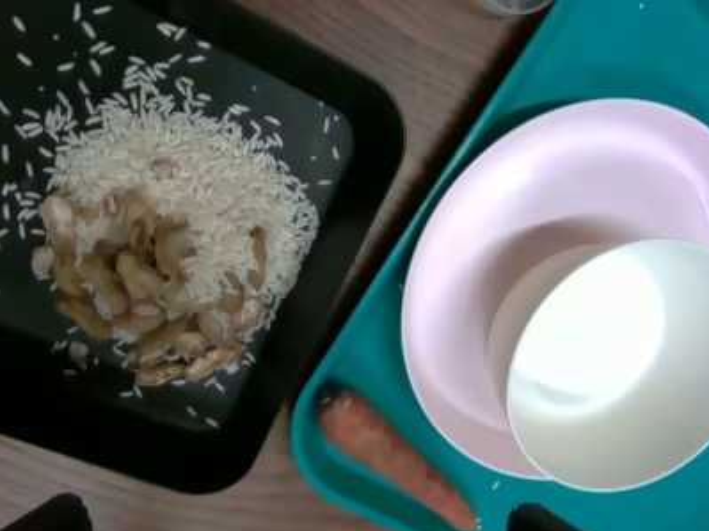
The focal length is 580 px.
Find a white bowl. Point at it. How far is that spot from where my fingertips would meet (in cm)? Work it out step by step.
Where the fingertips would meet: at (293, 526), depth: about 9.5 cm
White bowl: at (637, 348), depth: about 29.4 cm
Forward = object depth - fingertip depth = 29.4 - 9.5 = 19.9 cm
Right of the fingertips: about 17.4 cm
Down from the fingertips: about -2.0 cm
Straight-line distance = sqrt(forward^2 + right^2 + down^2) = sqrt(19.9^2 + 17.4^2 + (-2.0)^2) = 26.5 cm
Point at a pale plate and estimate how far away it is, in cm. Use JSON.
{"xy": [612, 174], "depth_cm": 26.9}
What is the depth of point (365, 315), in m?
0.276
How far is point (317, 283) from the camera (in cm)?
25.6
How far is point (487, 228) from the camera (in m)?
0.268
